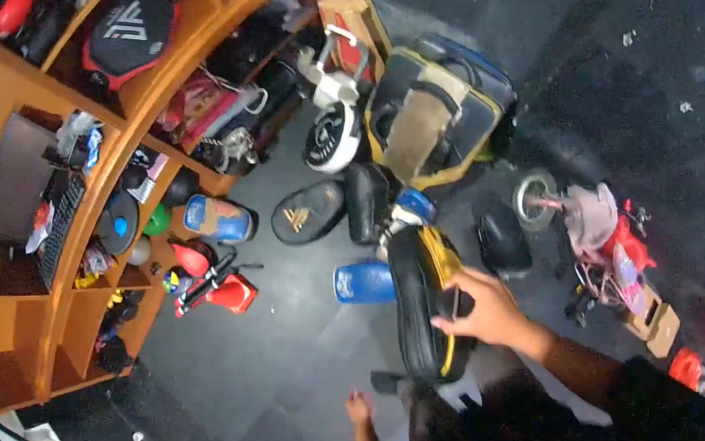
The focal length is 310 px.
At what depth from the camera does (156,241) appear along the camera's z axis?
1.36m

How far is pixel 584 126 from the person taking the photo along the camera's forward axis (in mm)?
955

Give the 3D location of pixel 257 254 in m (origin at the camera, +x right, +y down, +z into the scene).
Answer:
(-0.460, 0.160, 1.424)

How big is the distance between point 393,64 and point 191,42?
29.04 inches

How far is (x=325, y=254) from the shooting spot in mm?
1339

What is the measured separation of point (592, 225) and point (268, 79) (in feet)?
4.53

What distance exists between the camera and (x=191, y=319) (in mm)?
1392

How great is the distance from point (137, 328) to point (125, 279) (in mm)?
310

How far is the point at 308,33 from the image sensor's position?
1.25 meters

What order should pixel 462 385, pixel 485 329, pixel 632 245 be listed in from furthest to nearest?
pixel 632 245, pixel 462 385, pixel 485 329

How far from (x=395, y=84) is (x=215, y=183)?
92.7cm

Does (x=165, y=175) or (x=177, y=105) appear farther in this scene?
(x=165, y=175)

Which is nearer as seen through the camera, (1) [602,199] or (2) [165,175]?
(1) [602,199]

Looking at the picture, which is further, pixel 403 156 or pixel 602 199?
pixel 403 156

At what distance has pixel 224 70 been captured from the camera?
3.536ft

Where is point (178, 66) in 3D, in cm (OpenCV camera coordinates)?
(-56.2, -51.7, 79.2)

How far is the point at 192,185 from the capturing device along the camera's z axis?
51.47 inches

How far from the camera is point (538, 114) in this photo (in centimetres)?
102.8

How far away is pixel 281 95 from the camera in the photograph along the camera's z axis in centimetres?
136.4

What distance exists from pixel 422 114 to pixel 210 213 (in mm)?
1041

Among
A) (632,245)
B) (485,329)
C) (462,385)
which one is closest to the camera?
(485,329)

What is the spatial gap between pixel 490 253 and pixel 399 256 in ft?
2.77

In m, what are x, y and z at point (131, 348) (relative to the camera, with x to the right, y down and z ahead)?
(-1.343, 0.737, 1.370)
